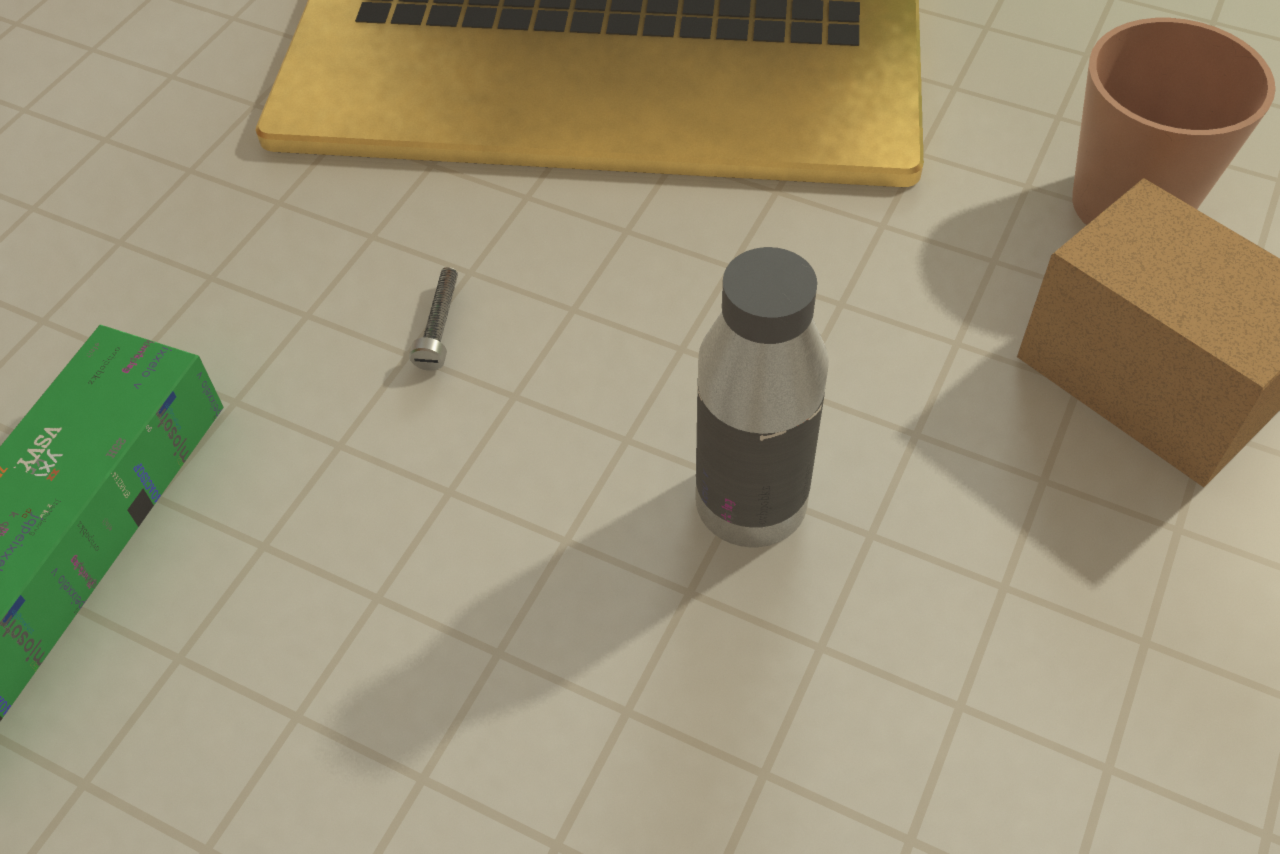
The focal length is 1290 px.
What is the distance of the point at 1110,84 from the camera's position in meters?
0.58

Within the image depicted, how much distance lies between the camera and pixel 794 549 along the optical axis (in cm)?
50.0

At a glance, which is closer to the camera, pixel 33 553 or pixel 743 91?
pixel 33 553

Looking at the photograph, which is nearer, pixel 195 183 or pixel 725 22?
pixel 195 183

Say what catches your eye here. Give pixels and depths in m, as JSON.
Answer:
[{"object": "bottle", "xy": [760, 400], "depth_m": 0.427}, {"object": "box", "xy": [1163, 329], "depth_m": 0.479}]

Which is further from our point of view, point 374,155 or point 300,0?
point 300,0

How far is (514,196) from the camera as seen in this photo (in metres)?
0.62

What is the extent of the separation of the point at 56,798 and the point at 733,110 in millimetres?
419

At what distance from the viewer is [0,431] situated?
1.782 feet

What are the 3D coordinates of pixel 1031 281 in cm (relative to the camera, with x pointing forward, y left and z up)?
(57.8, -17.5, 6.5)

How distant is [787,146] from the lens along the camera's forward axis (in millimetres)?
615

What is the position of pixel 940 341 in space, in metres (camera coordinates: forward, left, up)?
(0.559, -0.130, 0.037)

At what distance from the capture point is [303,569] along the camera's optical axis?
0.50 m

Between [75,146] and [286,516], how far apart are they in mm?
261

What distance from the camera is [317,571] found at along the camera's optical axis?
500mm

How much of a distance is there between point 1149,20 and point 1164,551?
0.775 ft

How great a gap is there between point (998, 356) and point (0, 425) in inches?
16.73

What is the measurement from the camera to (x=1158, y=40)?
0.57 meters
